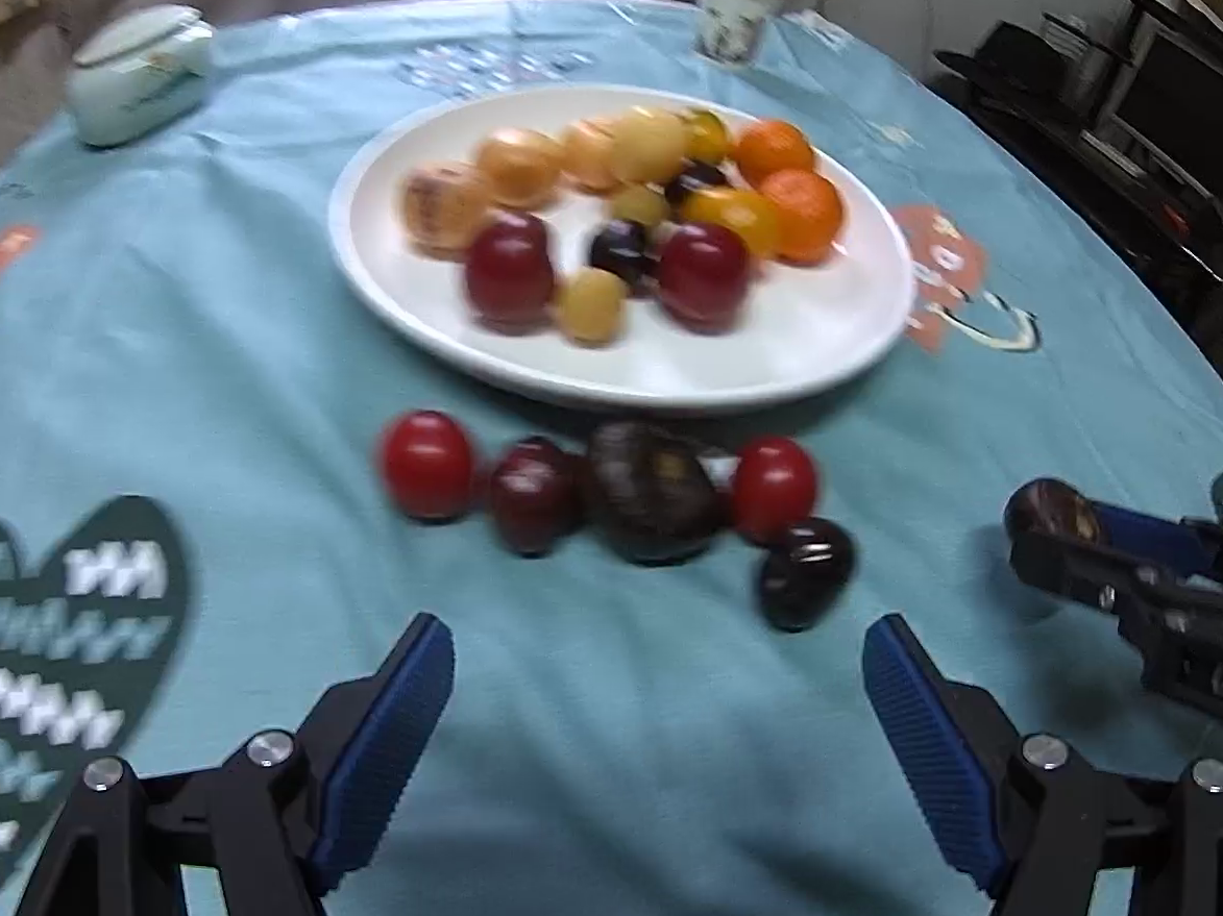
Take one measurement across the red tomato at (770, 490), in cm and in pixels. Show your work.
Real span ~ 2.6 cm
Opposite edges: (732, 490), (817, 490)
Apparent span = 817 - 732 = 85 px
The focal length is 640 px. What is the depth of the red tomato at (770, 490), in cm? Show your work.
Distance = focal length * real span / apparent span = 640 * 2.6 / 85 = 19.6 cm
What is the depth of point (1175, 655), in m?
0.101
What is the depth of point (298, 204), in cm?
27.5
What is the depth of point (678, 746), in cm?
15.5
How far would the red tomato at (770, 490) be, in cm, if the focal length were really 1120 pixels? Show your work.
Distance = focal length * real span / apparent span = 1120 * 2.6 / 85 = 34.3 cm
